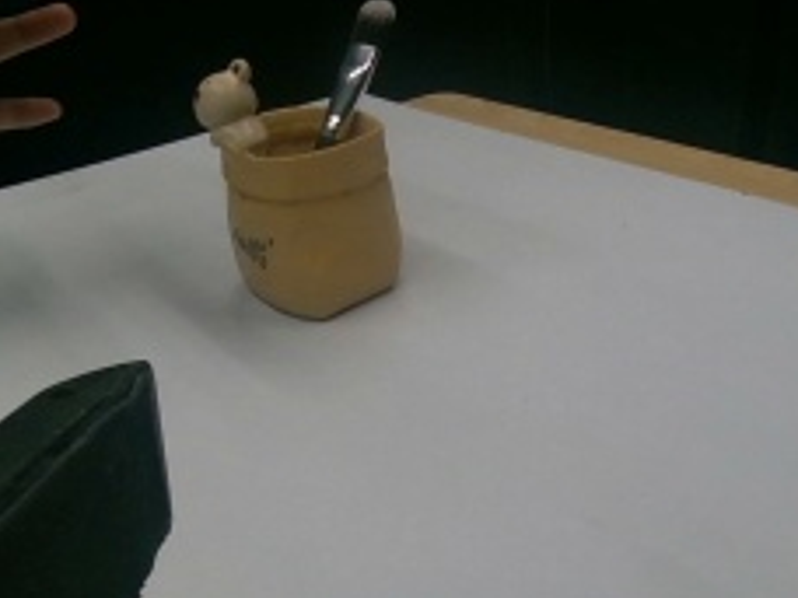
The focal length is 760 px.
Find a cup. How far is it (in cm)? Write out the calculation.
Position in the image: (313, 204)
Opposite edges: (229, 225), (395, 198)
Apparent size = sqrt((395 - 229)**2 + (225 - 198)**2) = 168 px
Physical size ~ 7.5 cm
Distance = focal length * physical size / apparent size = 760 * 7.5 / 168 = 33.9 cm
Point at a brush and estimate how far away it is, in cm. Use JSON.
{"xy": [379, 15], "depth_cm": 34.4}
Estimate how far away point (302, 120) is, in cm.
36.6
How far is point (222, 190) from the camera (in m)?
0.499
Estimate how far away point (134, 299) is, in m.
0.377
